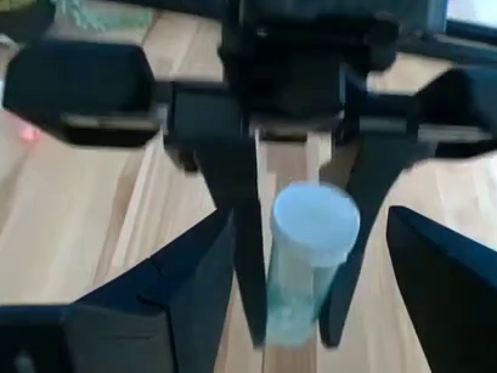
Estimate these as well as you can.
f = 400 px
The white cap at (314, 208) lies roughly 0.8 centimetres from the fingertips.
